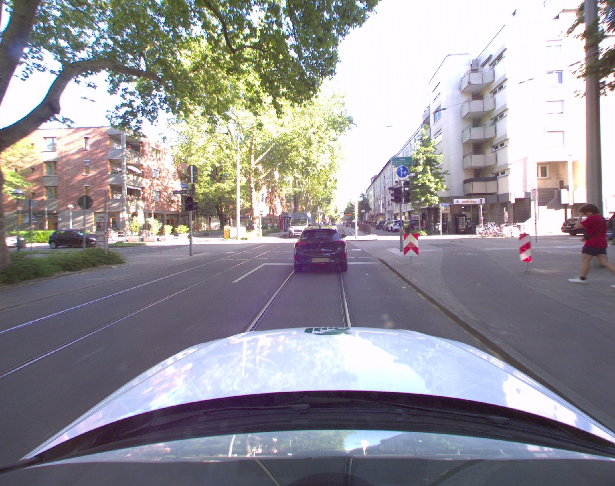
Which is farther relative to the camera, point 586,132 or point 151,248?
point 151,248

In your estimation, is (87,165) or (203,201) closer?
(87,165)

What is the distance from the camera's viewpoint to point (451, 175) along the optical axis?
2817cm

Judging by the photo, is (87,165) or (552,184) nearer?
(552,184)

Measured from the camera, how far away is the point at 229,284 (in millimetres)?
7228

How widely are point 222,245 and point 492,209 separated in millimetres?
25948

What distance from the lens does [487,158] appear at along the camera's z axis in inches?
1012

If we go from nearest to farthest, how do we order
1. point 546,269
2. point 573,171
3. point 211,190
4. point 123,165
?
point 546,269 < point 573,171 < point 123,165 < point 211,190

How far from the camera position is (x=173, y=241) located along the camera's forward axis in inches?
1088

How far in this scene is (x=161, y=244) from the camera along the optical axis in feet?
82.4

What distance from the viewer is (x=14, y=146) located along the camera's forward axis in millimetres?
7907

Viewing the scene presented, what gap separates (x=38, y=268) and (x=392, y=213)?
203ft

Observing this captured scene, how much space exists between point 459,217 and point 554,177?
909 centimetres

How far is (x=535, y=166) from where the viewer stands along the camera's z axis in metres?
23.2

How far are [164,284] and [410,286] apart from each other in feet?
20.9

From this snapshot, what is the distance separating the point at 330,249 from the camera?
828 cm

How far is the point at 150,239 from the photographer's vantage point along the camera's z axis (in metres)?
28.3

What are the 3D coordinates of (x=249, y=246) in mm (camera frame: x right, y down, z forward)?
(-3902, 219, 19586)

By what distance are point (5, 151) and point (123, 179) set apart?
3060 centimetres

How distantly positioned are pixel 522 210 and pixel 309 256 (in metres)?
26.7

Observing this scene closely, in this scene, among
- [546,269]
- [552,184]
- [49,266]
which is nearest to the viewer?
[546,269]

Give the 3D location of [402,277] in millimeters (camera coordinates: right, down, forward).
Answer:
(2550, 896, 7332)

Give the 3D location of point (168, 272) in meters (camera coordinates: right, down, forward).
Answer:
(-4.65, 0.96, 9.83)
